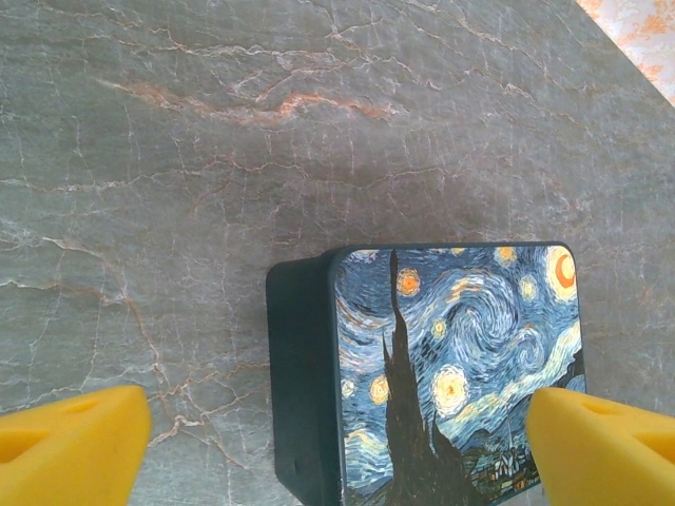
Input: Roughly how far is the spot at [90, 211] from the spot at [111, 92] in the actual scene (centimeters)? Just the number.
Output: 5.9
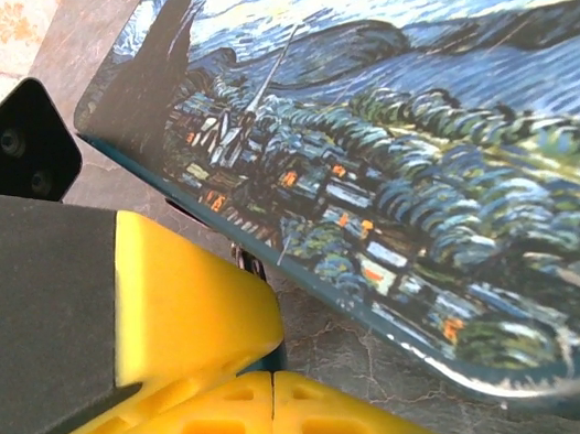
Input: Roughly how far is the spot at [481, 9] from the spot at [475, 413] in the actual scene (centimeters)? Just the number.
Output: 10.3
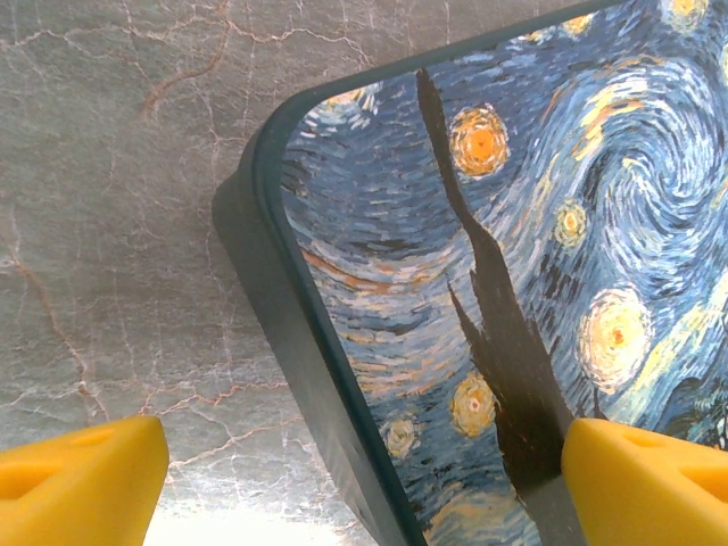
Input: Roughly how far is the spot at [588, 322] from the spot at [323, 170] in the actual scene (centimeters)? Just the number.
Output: 6.4
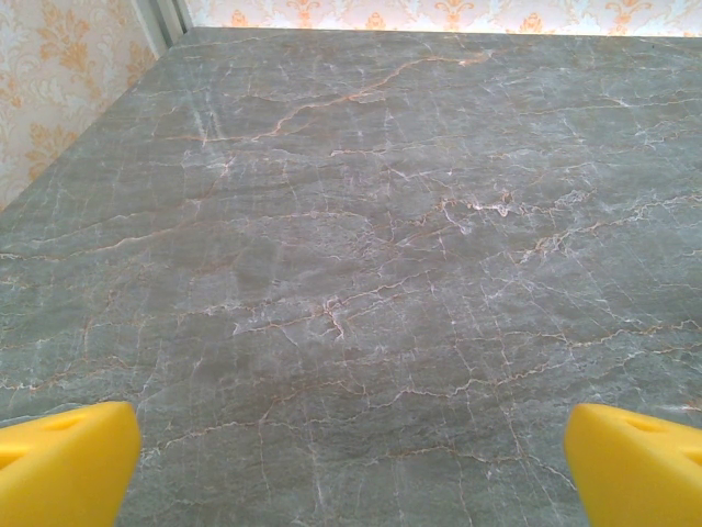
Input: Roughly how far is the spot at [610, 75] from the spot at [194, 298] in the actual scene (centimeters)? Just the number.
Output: 32.1
